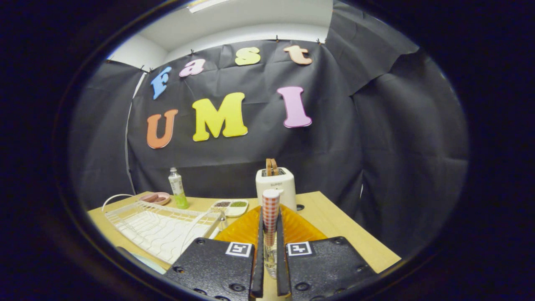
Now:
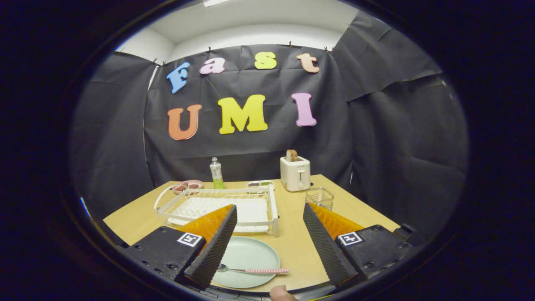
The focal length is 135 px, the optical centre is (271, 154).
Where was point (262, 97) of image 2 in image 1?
[241, 95]
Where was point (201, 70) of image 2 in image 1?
[181, 73]
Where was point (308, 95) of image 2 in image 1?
[299, 89]
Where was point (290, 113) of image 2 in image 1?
[277, 112]
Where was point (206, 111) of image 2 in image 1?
[182, 116]
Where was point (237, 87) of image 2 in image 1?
[213, 87]
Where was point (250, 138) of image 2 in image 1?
[227, 145]
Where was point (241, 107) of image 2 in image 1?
[217, 108]
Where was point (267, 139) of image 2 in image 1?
[248, 146]
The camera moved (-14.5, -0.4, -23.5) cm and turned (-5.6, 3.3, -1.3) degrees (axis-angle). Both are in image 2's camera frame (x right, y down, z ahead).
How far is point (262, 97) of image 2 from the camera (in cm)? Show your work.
In image 1: (241, 95)
Lens distortion: too large to triangulate
Estimated depth ≈ 91.9 cm
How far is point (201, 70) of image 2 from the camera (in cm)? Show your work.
In image 1: (181, 73)
Lens distortion: too large to triangulate
Estimated depth ≈ 82.3 cm
